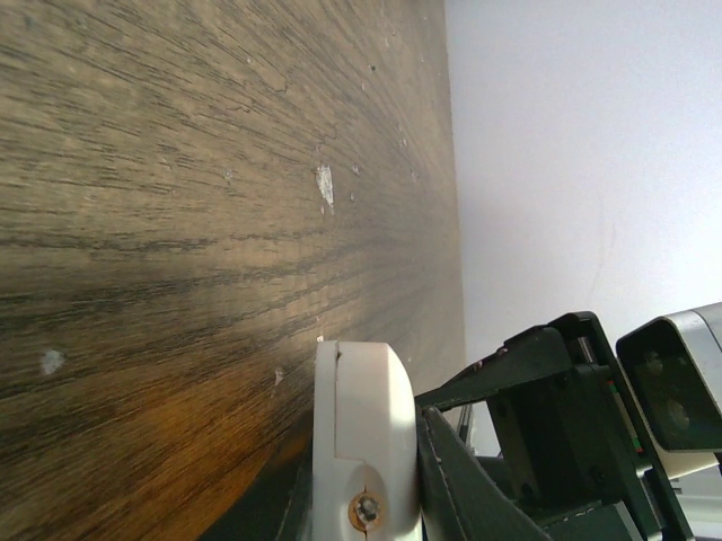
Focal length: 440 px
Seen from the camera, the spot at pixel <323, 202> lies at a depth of 0.167 m.
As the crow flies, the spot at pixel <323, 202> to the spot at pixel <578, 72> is 0.738 m.
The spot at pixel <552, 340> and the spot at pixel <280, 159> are 0.137 m apart.
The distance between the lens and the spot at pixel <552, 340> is 0.191 m.
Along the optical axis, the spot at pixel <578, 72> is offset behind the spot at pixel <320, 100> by 0.555 m.
